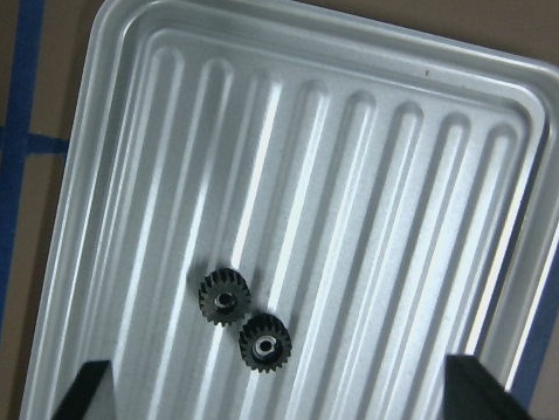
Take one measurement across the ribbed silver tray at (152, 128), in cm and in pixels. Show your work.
Physical span ≈ 20.5 cm
Opposite edges: (58, 207), (530, 325)
Span in pixels = √((530 - 58)² + (325 - 207)²) = 487 px
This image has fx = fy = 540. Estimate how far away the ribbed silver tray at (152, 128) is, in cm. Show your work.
Depth = focal length · physical span / span in pixels = 540 · 20.5 / 487 = 22.7 cm
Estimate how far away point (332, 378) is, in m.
0.242
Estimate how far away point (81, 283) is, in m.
0.232
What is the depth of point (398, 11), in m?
0.218
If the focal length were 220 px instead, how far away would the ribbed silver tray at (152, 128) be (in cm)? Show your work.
Depth = focal length · physical span / span in pixels = 220 · 20.5 / 487 = 9.3 cm
